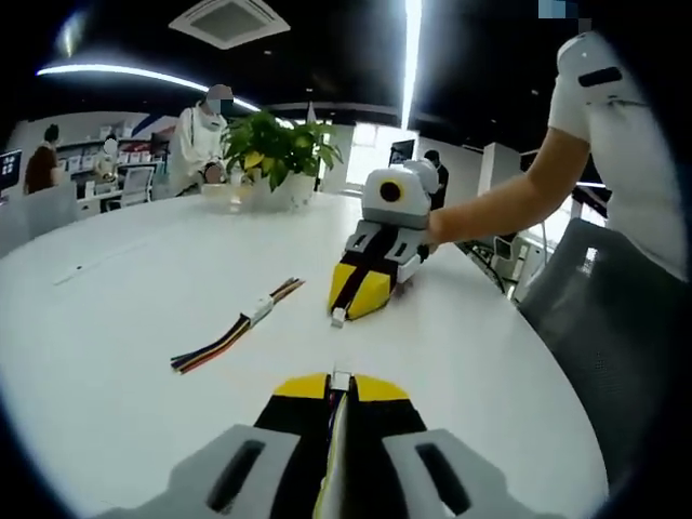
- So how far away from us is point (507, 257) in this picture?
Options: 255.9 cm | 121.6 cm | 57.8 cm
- 255.9 cm
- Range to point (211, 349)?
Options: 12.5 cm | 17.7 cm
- 12.5 cm
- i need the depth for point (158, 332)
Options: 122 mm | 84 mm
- 122 mm
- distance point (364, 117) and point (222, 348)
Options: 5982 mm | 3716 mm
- 5982 mm
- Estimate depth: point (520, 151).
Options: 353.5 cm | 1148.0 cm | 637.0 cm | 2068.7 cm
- 353.5 cm
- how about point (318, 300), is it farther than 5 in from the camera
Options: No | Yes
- Yes
